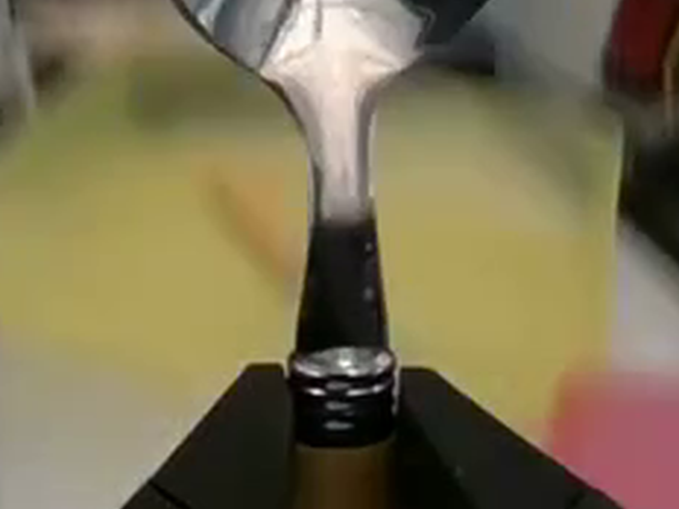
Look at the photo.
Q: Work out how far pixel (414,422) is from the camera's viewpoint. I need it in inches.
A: 3.6 in
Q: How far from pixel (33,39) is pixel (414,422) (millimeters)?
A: 602 mm
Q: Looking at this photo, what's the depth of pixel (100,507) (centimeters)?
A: 33.4 cm
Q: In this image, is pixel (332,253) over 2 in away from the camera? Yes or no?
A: yes
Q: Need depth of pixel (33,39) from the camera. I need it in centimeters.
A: 62.8 cm
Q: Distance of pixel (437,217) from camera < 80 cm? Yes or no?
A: yes
